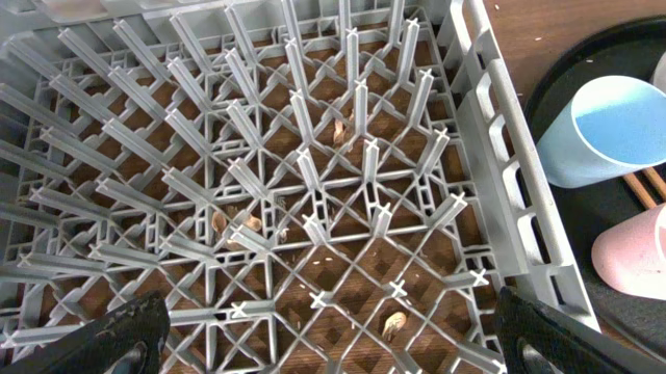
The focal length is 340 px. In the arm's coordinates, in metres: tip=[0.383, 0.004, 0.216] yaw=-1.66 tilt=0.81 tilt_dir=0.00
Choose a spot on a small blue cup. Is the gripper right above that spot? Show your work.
Small blue cup: at (622, 147)
Spot straight below the gripper: (353, 310)
Offset right in the picture ≈ 0.229 m
Offset up in the picture ≈ 0.132 m
Picture right, in the arm's axes = (cos(yaw), sin(yaw)) = (cos(-1.66), sin(-1.66)) = (-0.089, -0.996)
Picture up, in the arm's axes = (-sin(yaw), cos(yaw)) = (0.996, -0.089)
Move = offset right × picture right + offset up × picture up = 0.229 × (-0.089, -0.996) + 0.132 × (0.996, -0.089) = (0.111, -0.240) m
Goal = tip + move = (0.383, 0.004) + (0.111, -0.240) = (0.494, -0.236) m
Length of the move = √(0.111² + (-0.240)²) = 0.264 m
Lined up (within 0.02 m)? 0.264 ≥ 0.02, so no
